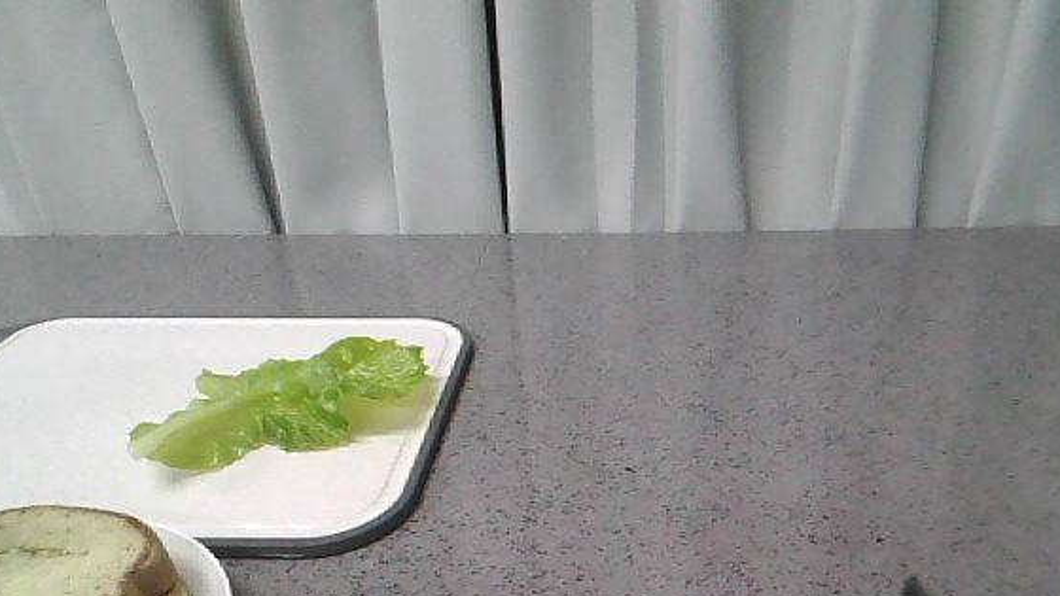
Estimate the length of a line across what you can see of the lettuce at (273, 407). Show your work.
Actual span ≈ 15.1 cm
Opposite edges: (132, 441), (426, 372)
Span in pixels = √((426 - 132)² + (441 - 372)²) = 302 px
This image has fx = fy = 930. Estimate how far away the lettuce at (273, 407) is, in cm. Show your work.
Distance from the camera = focal length × actual span / span in pixels = 930 × 15.1 / 302 = 46.5 cm
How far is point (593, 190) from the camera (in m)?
0.775
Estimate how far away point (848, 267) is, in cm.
70.1
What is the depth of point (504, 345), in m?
0.608
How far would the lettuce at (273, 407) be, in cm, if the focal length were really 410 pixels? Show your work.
Distance from the camera = focal length × actual span / span in pixels = 410 × 15.1 / 302 = 20.5 cm
